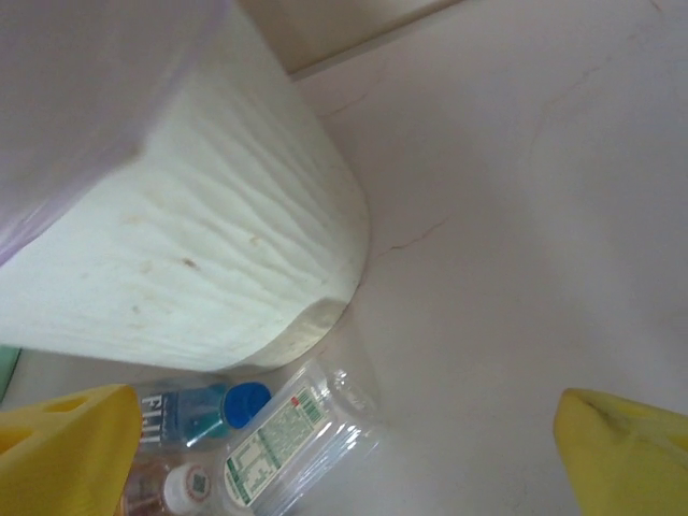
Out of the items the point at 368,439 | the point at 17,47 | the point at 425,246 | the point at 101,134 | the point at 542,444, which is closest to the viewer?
the point at 17,47

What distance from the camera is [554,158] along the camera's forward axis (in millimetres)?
294

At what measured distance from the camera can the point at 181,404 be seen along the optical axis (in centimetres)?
29.5

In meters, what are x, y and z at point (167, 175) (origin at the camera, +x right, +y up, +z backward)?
(-0.069, 0.032, -0.165)

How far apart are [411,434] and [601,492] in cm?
20.0

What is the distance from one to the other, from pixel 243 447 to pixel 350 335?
0.106m

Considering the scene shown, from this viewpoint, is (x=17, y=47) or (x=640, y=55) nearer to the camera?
(x=17, y=47)

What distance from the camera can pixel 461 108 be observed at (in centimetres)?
34.9

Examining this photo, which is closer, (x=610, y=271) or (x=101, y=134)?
(x=101, y=134)

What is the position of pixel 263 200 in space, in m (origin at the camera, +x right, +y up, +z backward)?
(-0.039, 0.029, -0.211)

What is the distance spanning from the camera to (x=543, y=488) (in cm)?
22.4

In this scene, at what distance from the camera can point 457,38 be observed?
1.258 feet

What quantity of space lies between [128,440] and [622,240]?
275mm

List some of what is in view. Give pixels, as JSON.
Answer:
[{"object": "clear green-labelled bottle", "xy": [285, 441]}]

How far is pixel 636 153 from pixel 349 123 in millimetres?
235

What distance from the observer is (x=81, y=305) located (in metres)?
0.172

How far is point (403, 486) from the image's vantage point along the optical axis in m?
0.257

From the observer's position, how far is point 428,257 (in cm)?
31.0
